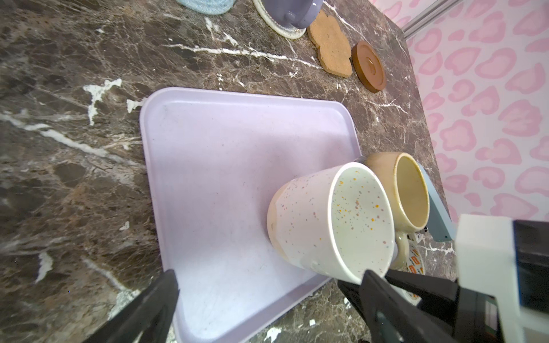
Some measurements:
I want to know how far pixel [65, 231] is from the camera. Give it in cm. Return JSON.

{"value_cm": 13.2}

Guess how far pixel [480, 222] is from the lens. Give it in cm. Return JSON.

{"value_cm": 10.7}

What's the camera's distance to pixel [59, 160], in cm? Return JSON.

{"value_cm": 13.8}

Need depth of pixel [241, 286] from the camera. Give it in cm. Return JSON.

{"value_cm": 18.6}

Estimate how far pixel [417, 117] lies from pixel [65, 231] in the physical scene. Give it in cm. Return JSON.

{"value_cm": 72.5}

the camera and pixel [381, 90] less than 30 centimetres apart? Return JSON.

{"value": false}

